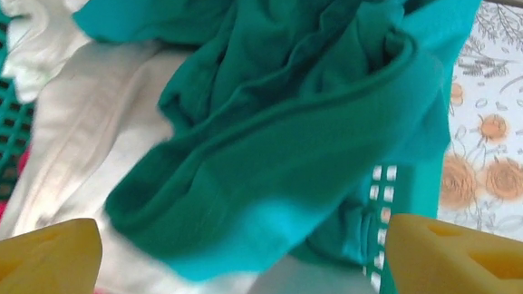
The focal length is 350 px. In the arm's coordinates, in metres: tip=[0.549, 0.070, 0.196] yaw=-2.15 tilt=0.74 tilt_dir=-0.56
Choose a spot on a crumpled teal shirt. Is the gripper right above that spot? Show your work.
Crumpled teal shirt: pixel (305, 67)
Where the gripper would land: (244, 226)
Error right in the image ≈ 0.027 m
Error up in the image ≈ 0.062 m
Image right, in the arm's axes = (cos(yaw), sin(yaw)) = (cos(-2.15), sin(-2.15)) = (-0.547, -0.837)
Image up, in the arm's axes = (-sin(yaw), cos(yaw)) = (0.837, -0.547)
Move = error right × image right + error up × image up = 0.027 × (-0.547, -0.837) + 0.062 × (0.837, -0.547) = (0.037, -0.057) m
Goal = tip + move = (0.549, 0.070) + (0.037, -0.057) = (0.586, 0.013) m
Distance to move = √(0.037² + (-0.057)²) = 0.068 m
Lined up (within 0.02 m)? 0.068 ≥ 0.02, so no
